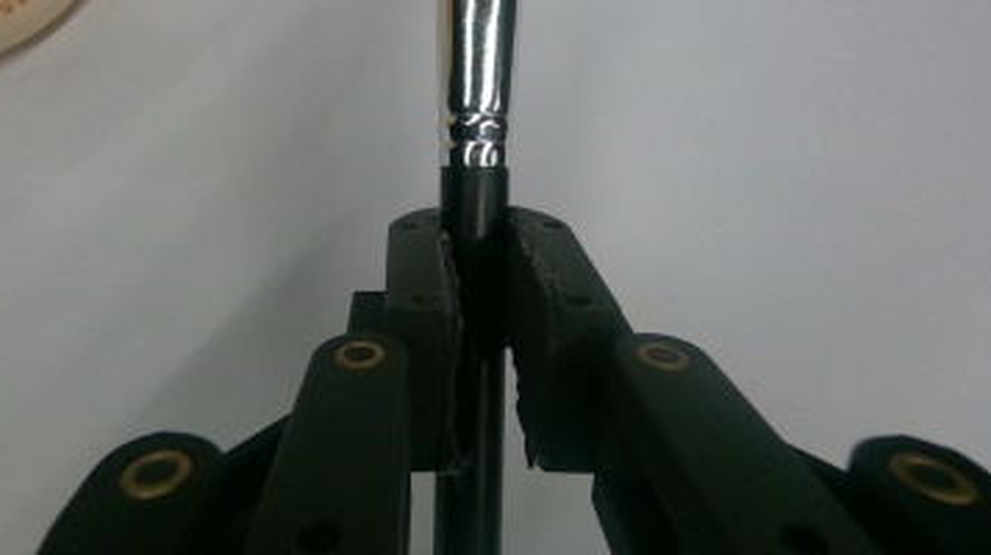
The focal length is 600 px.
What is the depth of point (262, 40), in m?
0.171
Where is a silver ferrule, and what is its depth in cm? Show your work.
Position in the image: (473, 59)
Endpoints: (439, 27), (512, 27)
Span in the image = 512 - 439 = 73 px
Actual span ≈ 1.0 cm
Depth = focal length × actual span / span in the image = 600 × 1.0 / 73 = 8.2 cm
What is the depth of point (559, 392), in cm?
7.2
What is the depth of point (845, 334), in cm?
15.9
